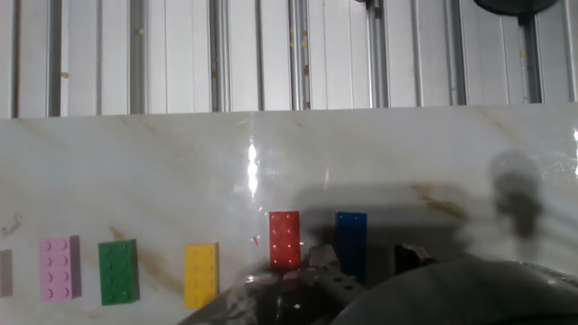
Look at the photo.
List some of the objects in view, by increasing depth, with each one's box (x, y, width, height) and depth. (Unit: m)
- pink toy brick: [40, 237, 39, 65]; 0.211 m
- green toy brick: [98, 239, 41, 67]; 0.212 m
- yellow toy brick: [184, 244, 35, 65]; 0.215 m
- red toy brick: [269, 211, 32, 61]; 0.219 m
- blue toy brick: [334, 212, 33, 72]; 0.219 m

